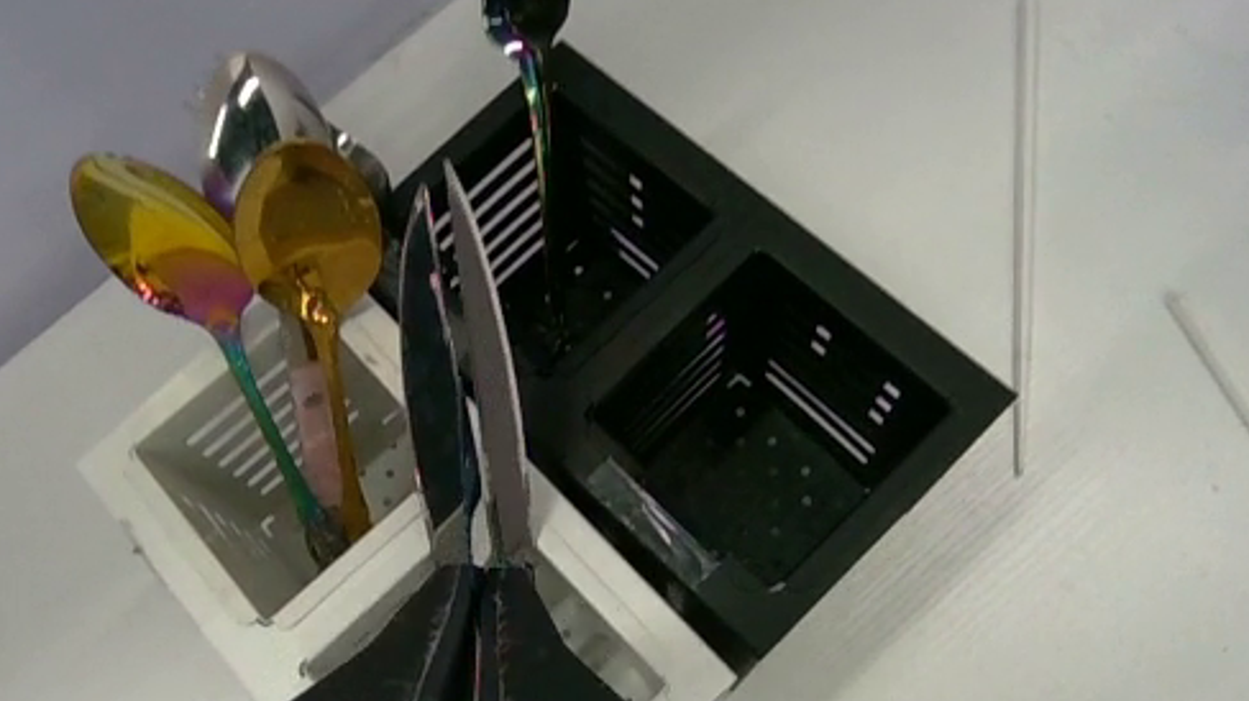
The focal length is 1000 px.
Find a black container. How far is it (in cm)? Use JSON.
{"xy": [740, 408], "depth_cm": 40.1}
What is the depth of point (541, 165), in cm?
34.0
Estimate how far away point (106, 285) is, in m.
0.49
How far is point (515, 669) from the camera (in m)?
0.10
